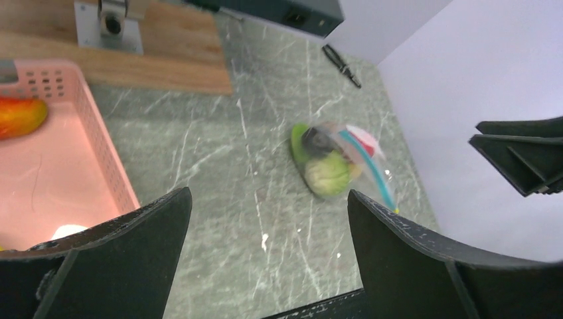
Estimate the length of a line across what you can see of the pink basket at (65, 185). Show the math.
True size ≈ 22.0 cm
Opposite edges: (69, 62), (69, 226)
Size in the image = 226 − 62 = 164 px
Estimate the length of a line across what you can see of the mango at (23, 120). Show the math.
True size ≈ 4.7 cm
Opposite edges: (23, 99), (23, 135)
Size in the image = 135 − 99 = 36 px
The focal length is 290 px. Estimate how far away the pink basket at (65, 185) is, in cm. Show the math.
Depth = focal length × true size / size in the image = 290 × 22.0 / 164 = 38.9 cm
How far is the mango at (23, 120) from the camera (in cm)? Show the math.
Depth = focal length × true size / size in the image = 290 × 4.7 / 36 = 37.9 cm
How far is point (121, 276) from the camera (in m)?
0.084
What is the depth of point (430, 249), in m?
0.074
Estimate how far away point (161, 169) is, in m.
0.475
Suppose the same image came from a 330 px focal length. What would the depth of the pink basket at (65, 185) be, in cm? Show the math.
Depth = focal length × true size / size in the image = 330 × 22.0 / 164 = 44.3 cm
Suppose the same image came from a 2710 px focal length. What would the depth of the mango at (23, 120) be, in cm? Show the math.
Depth = focal length × true size / size in the image = 2710 × 4.7 / 36 = 353.8 cm
